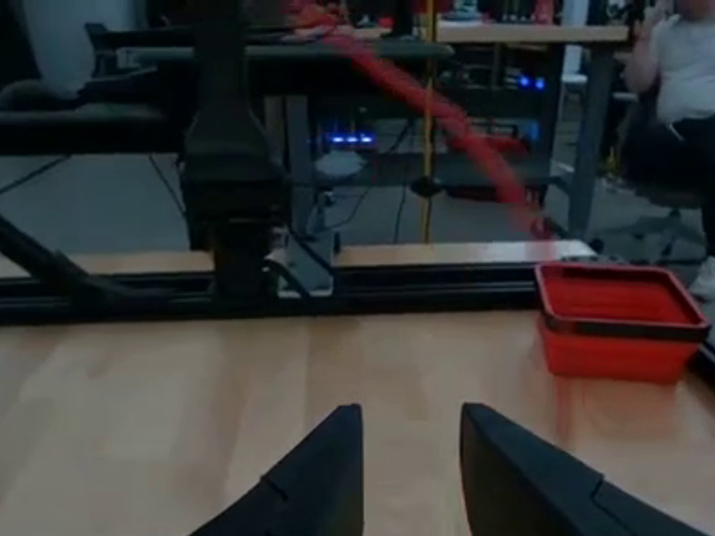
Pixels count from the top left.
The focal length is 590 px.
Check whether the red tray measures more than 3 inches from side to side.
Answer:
Yes.
